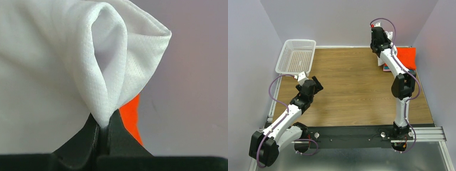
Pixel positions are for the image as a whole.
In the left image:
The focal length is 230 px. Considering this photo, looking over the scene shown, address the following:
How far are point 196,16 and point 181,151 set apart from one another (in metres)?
0.267

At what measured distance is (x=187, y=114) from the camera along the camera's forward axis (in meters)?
0.454

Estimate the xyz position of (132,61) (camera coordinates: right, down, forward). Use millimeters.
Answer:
(10, -13, 129)

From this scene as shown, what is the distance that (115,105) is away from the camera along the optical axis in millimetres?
124

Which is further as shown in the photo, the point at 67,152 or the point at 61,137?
the point at 61,137

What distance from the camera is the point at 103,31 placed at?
4.92 inches

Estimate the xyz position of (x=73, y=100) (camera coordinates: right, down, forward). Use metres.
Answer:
(-0.025, 0.009, 0.145)

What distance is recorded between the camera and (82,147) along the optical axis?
0.279 ft

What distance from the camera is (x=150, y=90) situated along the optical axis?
50.1 cm

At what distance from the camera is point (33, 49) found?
142 mm

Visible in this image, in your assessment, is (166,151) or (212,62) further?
(166,151)

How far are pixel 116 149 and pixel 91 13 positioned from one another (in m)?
0.072

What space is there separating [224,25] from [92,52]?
1.127ft

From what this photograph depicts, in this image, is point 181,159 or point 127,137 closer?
point 181,159

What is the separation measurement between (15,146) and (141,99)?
0.379 m

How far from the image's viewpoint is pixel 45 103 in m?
0.153

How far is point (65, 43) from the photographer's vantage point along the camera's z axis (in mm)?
130
